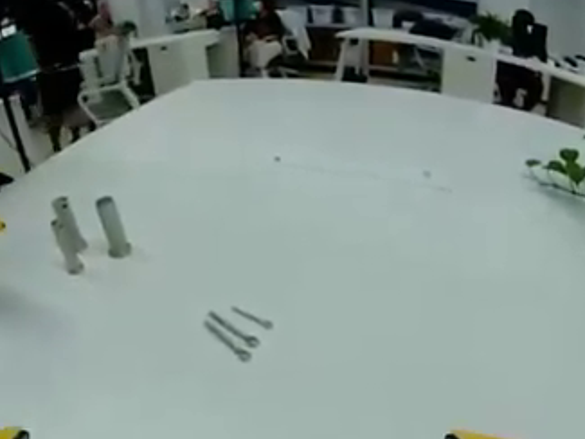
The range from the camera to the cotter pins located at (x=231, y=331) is 29 cm.
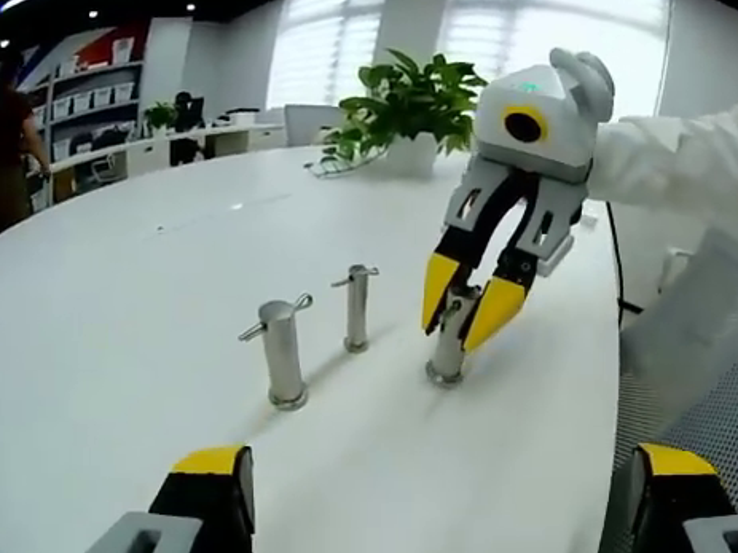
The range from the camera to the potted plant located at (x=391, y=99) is 80 cm.
